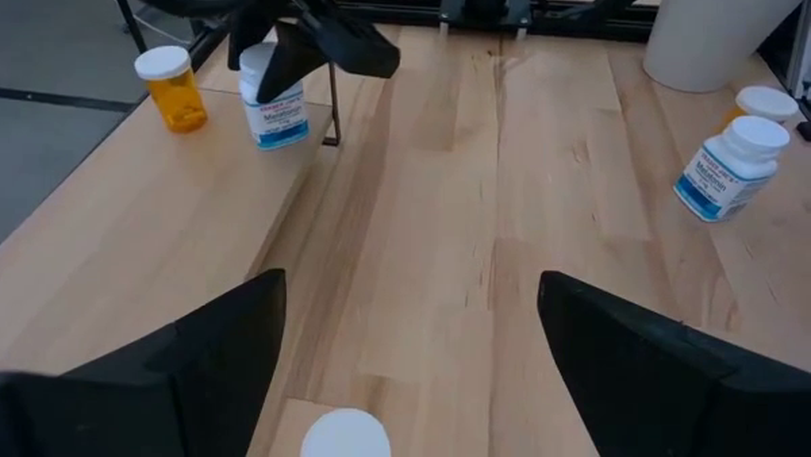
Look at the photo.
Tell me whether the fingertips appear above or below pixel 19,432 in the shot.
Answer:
In the shot, the fingertips are above pixel 19,432.
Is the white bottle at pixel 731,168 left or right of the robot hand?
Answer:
Right, I think.
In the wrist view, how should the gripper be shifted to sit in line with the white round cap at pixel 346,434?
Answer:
1.1 inches to the left and 4.9 inches down to line up with the white round cap at pixel 346,434.
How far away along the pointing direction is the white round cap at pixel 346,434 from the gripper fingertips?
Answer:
About 2.9 inches, forward only.
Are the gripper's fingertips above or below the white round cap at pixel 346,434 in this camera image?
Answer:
In the camera image, the gripper's fingertips are above the white round cap at pixel 346,434.
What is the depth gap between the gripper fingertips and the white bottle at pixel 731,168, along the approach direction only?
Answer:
9.8 inches from the fingertips.
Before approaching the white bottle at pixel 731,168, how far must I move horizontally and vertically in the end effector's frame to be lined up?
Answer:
The sideways and vertical offset from the gripper's axis to the white bottle at pixel 731,168 is 10.8 inches to the right and 1.1 inches down.
